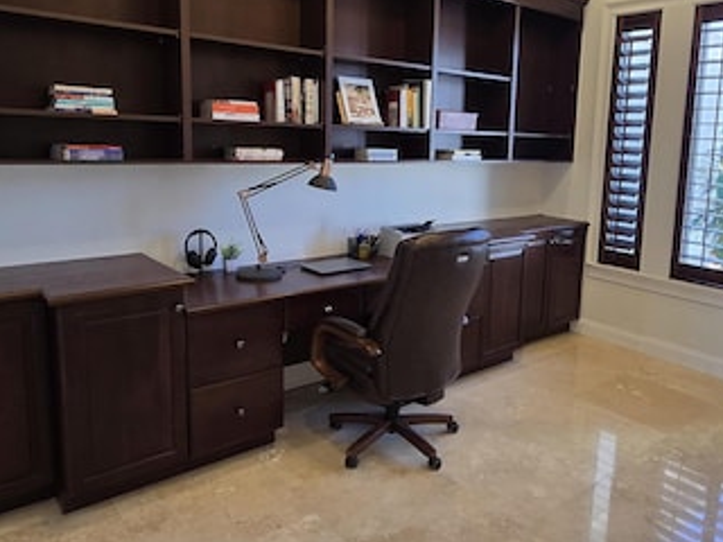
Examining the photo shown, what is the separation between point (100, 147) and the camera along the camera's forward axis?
264 cm

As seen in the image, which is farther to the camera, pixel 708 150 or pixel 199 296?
pixel 708 150

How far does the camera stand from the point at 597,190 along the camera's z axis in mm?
4289

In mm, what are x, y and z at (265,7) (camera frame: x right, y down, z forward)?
(-479, -1371, 3117)

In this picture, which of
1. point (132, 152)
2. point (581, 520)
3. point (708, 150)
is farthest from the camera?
point (708, 150)

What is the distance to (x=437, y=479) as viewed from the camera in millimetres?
2712

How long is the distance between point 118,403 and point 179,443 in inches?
13.1

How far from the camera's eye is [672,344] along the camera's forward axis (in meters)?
3.96

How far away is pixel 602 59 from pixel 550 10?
541 mm

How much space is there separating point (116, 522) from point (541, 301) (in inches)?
112

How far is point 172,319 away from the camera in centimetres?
259

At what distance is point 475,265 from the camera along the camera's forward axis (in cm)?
262

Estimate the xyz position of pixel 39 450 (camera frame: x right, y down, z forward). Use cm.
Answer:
(-120, 67, 252)

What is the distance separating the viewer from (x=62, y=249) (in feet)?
9.38

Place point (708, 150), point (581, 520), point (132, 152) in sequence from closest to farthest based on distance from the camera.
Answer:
point (581, 520), point (132, 152), point (708, 150)

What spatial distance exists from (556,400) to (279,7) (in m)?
2.65

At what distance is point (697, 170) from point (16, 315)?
3.74 m

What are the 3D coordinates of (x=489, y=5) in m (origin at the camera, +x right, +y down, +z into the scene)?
(0.89, -1.84, 3.98)

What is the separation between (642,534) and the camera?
230cm

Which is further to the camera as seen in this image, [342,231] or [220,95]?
[342,231]

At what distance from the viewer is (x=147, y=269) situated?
2.71 metres

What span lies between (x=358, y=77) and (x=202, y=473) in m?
2.21

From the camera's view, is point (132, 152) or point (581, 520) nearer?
point (581, 520)
